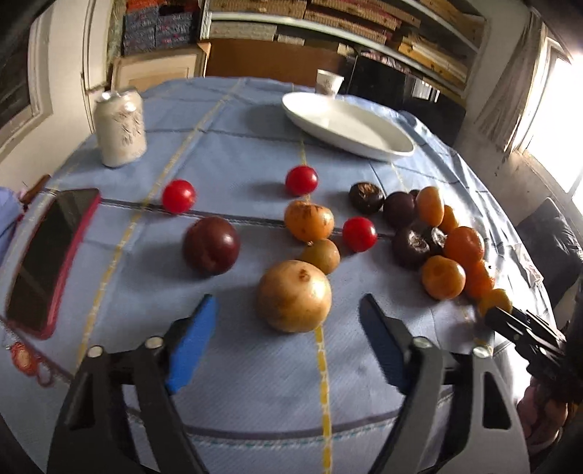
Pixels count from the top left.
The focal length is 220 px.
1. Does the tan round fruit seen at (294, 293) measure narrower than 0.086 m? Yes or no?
Yes.
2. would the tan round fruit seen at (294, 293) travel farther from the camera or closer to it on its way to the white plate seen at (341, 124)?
Farther.
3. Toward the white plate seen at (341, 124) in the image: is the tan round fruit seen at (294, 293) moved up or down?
Up.
